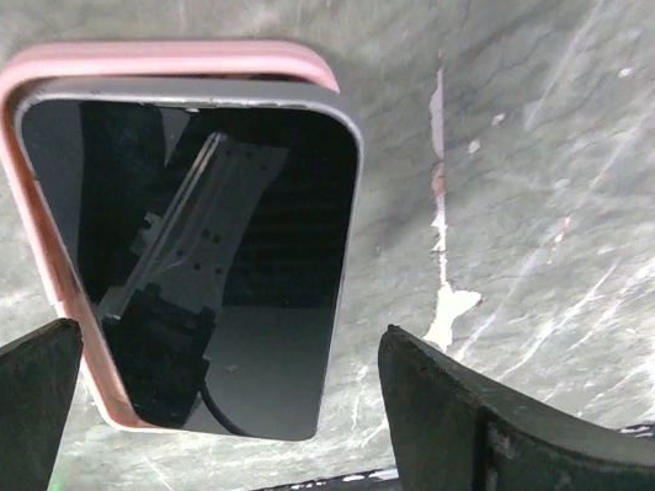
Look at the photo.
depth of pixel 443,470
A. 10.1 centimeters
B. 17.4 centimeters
A
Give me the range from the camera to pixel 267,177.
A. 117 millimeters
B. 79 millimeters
A
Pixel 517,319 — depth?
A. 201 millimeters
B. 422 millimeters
A
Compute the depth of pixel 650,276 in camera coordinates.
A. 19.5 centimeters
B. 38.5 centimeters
A
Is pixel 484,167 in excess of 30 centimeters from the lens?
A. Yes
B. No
B
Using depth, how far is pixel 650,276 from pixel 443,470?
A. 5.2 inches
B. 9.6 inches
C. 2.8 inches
A
